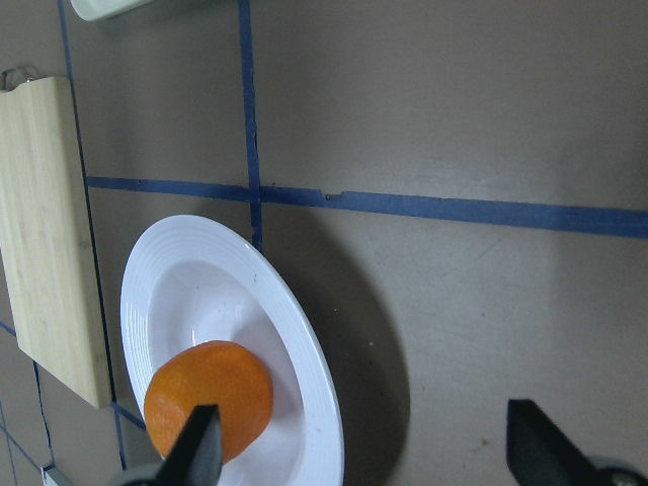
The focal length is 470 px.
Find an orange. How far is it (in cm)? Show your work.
Location: (217, 372)
Endpoints: (145, 401), (271, 401)
Size in pixels = 271 − 145 = 126 px
Real size ≈ 7.5 cm
Depth = focal length × real size ÷ size in pixels = 470 × 7.5 ÷ 126 = 28.0 cm
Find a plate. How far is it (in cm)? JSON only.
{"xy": [198, 286], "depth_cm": 32.0}
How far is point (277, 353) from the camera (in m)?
0.30
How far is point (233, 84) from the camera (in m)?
0.29
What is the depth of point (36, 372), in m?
0.64
